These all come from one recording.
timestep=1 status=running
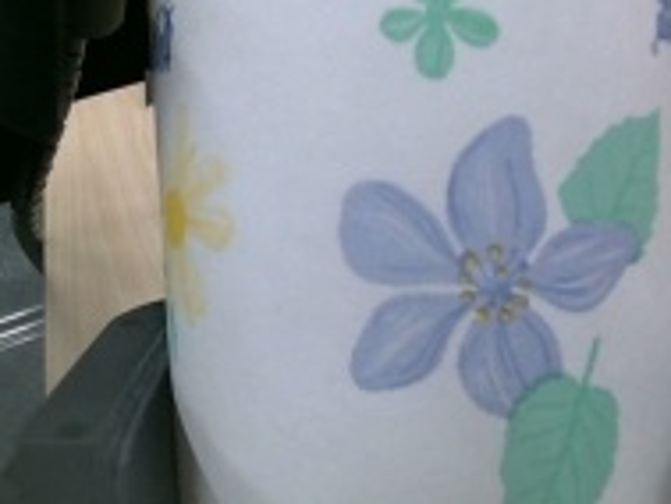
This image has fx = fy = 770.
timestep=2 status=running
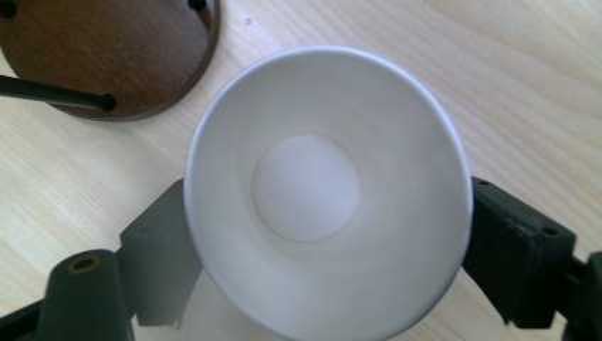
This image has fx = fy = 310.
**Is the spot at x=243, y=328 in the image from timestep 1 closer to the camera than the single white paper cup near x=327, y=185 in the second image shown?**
Yes.

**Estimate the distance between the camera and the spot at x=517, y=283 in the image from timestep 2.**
About 67 mm.

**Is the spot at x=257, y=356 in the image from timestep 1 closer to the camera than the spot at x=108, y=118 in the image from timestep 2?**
Yes.

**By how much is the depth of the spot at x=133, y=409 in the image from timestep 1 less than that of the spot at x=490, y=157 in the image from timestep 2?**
88 mm.

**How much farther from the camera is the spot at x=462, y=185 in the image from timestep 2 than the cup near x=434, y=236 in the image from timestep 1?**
20 mm.

